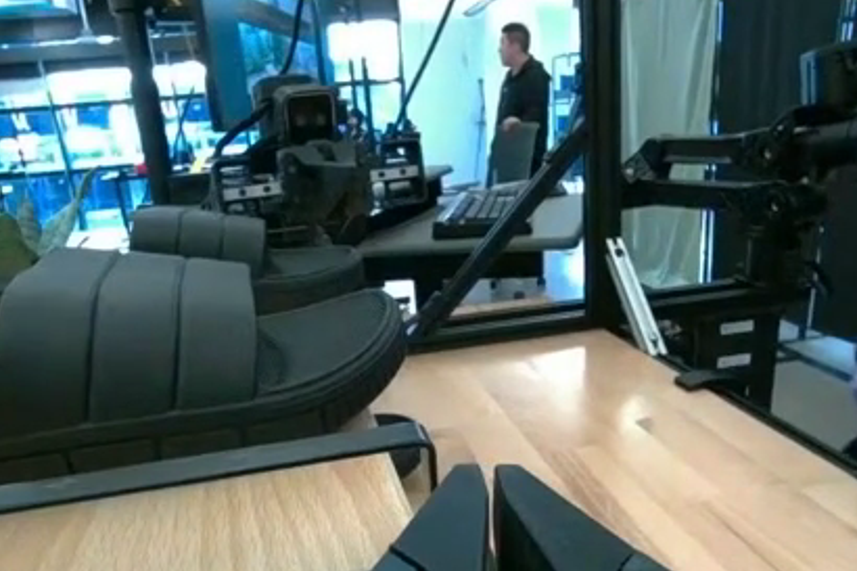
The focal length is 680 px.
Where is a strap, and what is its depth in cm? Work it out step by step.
Location: (193, 233)
Edge pixels: (135, 221), (263, 250)
Size in the image = sqrt((263 - 135)**2 + (250 - 221)**2) = 131 px
Real size ~ 7.7 cm
Distance from the camera = focal length * real size / size in the image = 680 * 7.7 / 131 = 40.0 cm
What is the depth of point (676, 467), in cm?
48.1
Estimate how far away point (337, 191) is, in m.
0.54
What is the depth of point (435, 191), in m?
1.44
